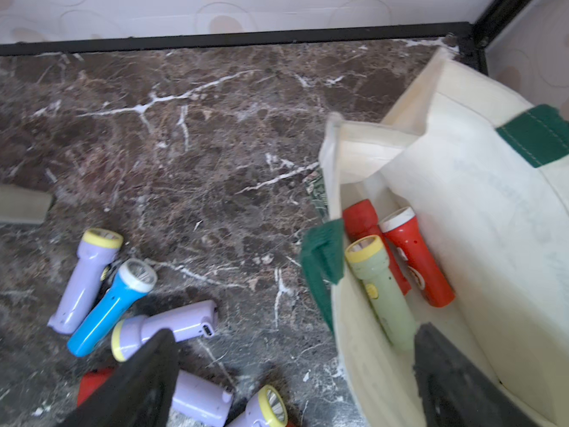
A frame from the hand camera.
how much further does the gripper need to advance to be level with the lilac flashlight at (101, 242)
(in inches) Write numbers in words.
Nine inches
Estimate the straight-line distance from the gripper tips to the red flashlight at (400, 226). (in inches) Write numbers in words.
Eleven inches
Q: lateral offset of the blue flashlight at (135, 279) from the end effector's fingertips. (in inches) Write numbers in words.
Left by eight inches
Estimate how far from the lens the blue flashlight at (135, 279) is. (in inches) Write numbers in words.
Fourteen inches
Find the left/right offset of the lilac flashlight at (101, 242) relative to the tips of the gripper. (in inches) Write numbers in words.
Left by ten inches
